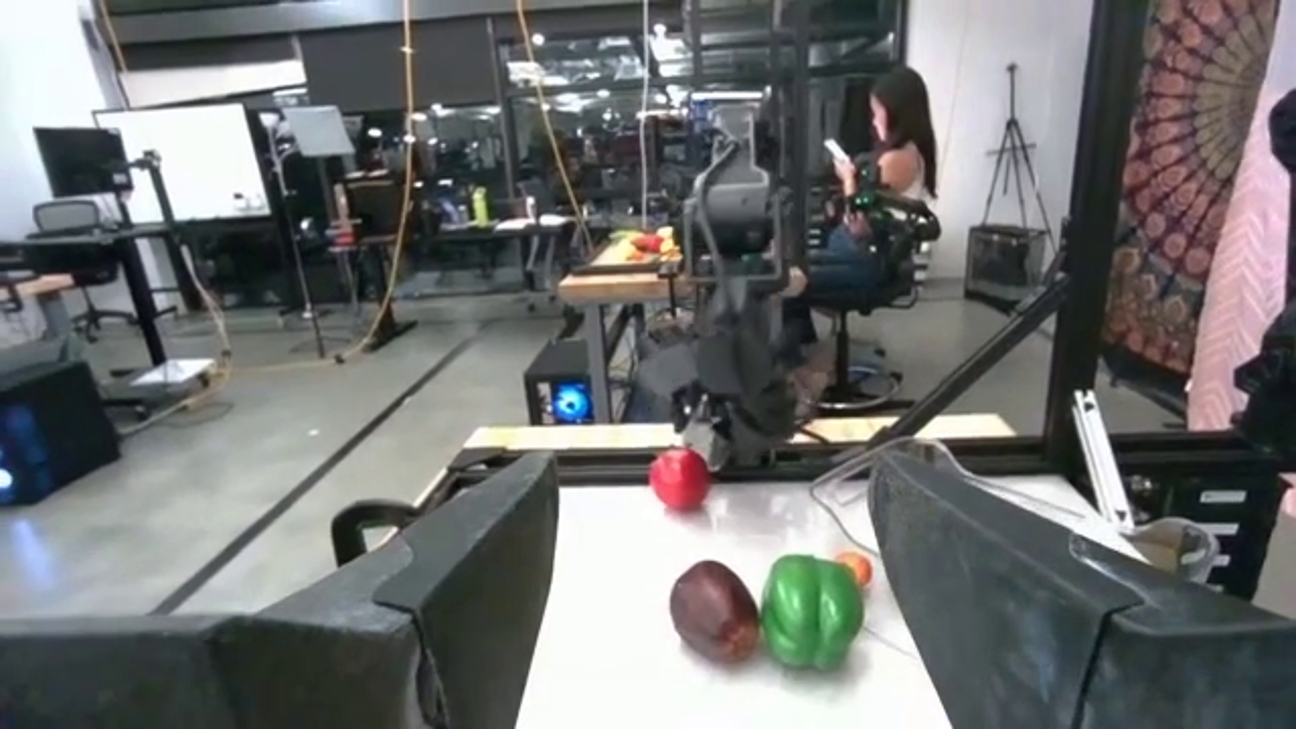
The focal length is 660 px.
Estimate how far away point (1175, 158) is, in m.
2.995
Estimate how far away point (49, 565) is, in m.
2.123
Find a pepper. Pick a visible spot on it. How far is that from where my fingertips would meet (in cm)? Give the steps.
Where the fingertips would meet: pixel (715, 485), depth ≈ 11.0 cm
Pepper: pixel (813, 604), depth ≈ 49.3 cm
Ahead = object depth - fingertip depth = 49.3 - 11.0 = 38.3 cm
Right of the fingertips ≈ 10.9 cm
Down from the fingertips ≈ 15.7 cm
Distance = sqrt(ahead^2 + right^2 + down^2) = sqrt(38.3^2 + 10.9^2 + 15.7^2) = 42.8 cm
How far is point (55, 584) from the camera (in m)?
2.024
